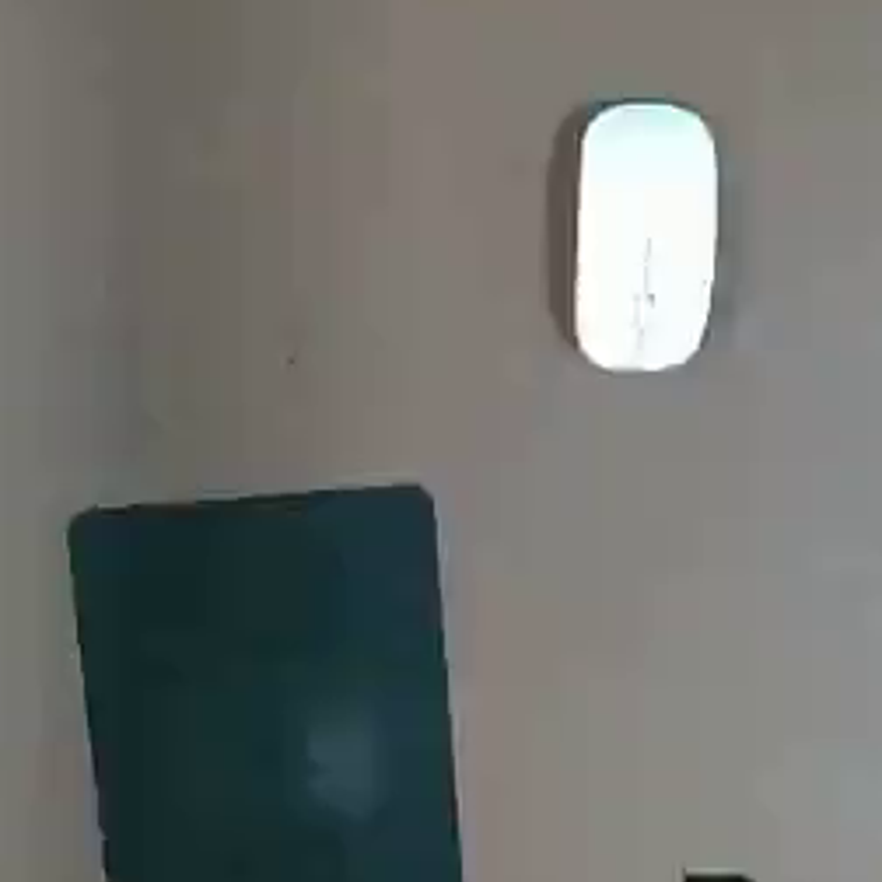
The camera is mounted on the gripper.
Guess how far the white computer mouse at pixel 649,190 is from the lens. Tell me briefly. 23 inches from the camera.
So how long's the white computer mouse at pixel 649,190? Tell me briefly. 4 inches.
